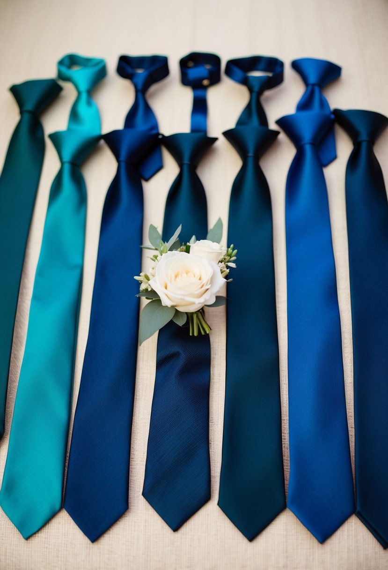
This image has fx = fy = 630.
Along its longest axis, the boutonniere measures 16.3 cm.
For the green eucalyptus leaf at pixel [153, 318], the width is 3.0 cm.
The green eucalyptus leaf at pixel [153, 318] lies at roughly 71.8 cm from the camera.
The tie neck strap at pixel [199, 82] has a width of 5.4 cm.
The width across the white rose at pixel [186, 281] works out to 7.3 cm.
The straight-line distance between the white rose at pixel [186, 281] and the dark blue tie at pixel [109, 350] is 15.3 cm.
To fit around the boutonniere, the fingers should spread 11.1 cm.
